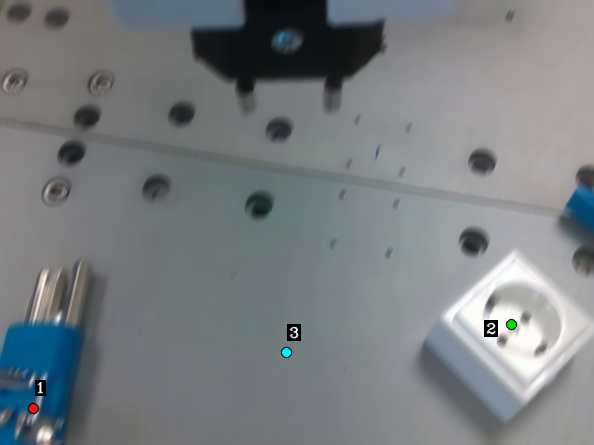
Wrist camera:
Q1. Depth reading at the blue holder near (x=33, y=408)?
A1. 39.9cm.

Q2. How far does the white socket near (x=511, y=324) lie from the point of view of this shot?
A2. 40.1cm.

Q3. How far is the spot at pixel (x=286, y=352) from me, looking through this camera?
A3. 43.0cm.

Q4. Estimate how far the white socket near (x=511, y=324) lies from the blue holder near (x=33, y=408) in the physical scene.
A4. 26.1cm.

